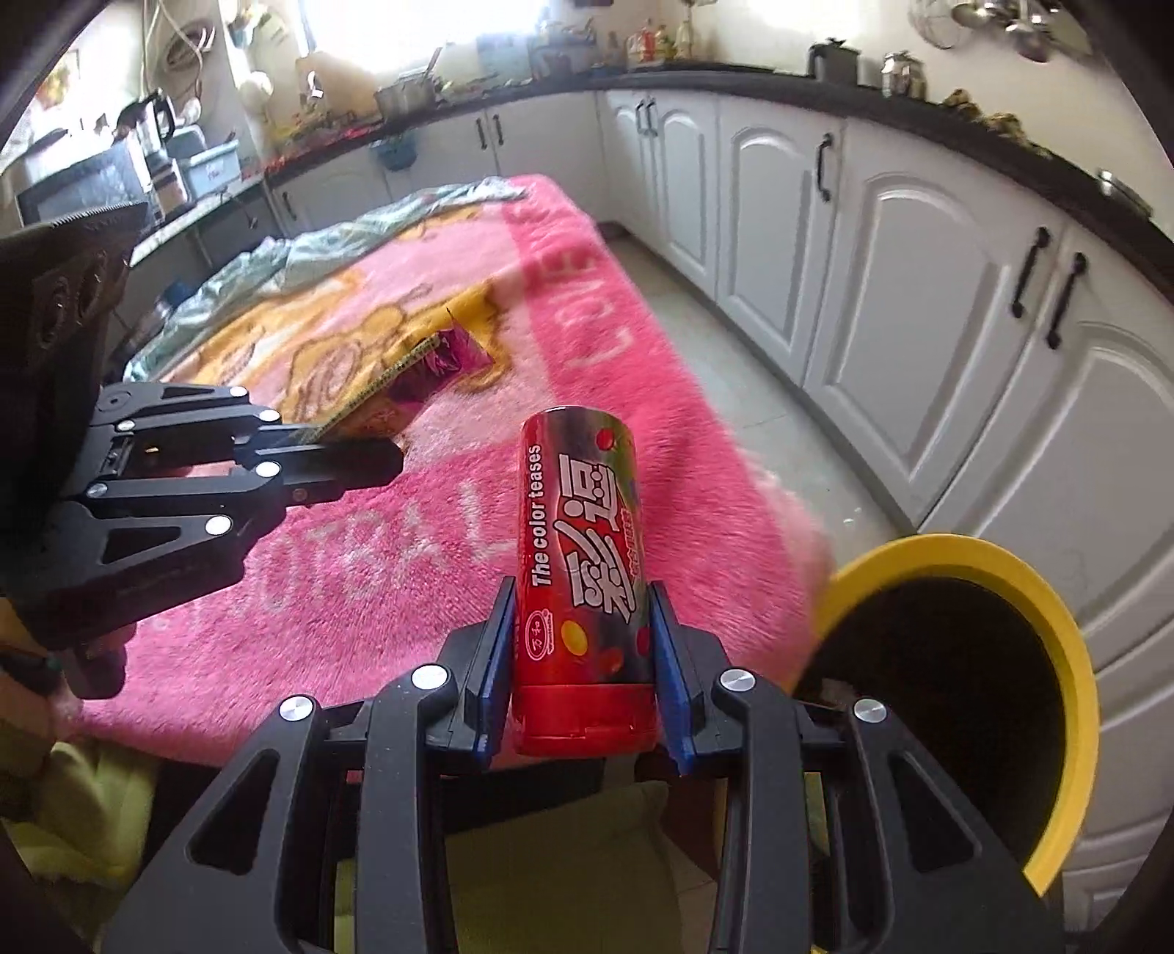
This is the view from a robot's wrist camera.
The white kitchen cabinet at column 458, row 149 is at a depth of 1250mm.
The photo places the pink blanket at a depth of 186mm.
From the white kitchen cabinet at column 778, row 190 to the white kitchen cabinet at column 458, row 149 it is 1188mm.
